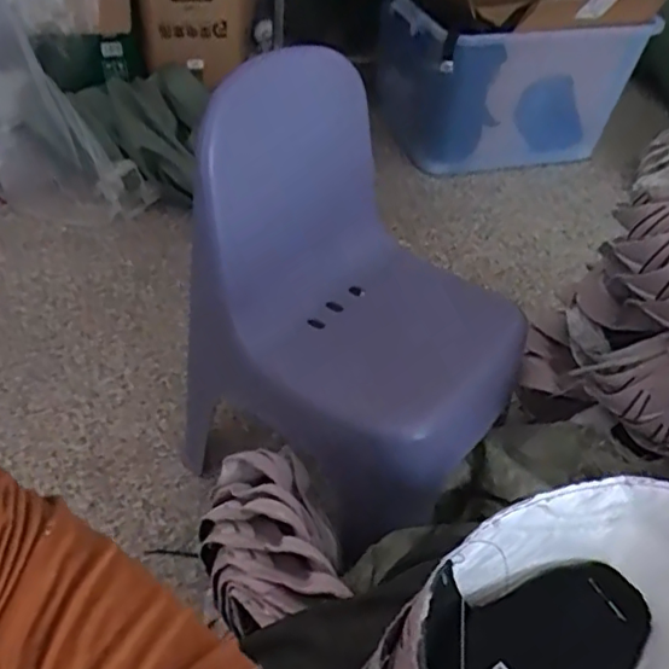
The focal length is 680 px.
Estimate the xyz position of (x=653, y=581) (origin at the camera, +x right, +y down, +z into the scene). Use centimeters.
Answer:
(18.9, 14.7, 40.5)

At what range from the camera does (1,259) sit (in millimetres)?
1332

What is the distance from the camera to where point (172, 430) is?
3.619ft

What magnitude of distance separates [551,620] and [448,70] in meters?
1.279

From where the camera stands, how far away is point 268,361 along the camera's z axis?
34.54 inches

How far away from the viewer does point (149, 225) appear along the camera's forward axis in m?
1.415

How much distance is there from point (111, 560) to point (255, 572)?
37.9 centimetres

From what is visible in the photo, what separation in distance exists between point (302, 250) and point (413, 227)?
683 mm

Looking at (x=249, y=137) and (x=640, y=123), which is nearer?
(x=249, y=137)

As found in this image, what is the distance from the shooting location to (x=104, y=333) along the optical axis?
120.9 cm

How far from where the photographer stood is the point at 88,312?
1.249m

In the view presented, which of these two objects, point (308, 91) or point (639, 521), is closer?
point (639, 521)

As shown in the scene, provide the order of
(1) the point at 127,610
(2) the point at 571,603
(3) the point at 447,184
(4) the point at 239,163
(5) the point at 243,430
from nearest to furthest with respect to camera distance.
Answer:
(1) the point at 127,610 → (2) the point at 571,603 → (4) the point at 239,163 → (5) the point at 243,430 → (3) the point at 447,184

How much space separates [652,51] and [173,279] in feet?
3.873

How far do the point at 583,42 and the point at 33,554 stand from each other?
1.564 m

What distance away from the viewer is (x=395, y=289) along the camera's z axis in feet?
3.195

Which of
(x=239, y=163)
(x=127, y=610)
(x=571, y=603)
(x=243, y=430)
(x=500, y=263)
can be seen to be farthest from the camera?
(x=500, y=263)

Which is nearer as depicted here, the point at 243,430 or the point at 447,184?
the point at 243,430

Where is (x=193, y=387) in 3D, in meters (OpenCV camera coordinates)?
(-0.191, 0.071, 0.912)

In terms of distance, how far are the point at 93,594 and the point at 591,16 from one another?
5.045 feet

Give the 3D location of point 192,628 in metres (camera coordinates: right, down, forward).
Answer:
(-0.061, 0.127, 0.286)

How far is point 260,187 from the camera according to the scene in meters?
0.800

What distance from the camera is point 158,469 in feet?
3.373
